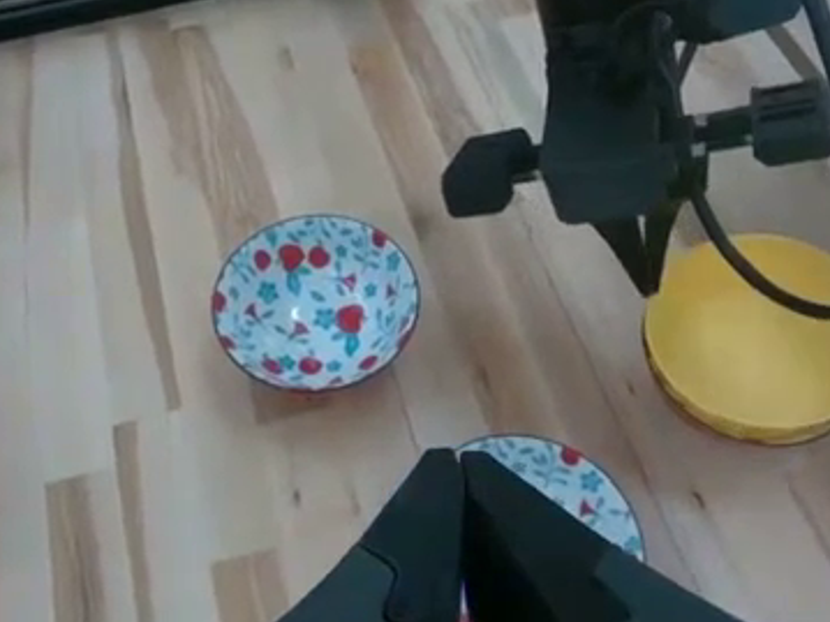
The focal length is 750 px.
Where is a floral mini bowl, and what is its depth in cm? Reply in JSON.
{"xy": [317, 280], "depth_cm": 48.7}
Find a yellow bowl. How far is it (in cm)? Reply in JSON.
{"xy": [768, 373], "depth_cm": 43.2}
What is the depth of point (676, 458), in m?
0.445
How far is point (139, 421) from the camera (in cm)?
46.3
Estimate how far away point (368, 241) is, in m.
0.462
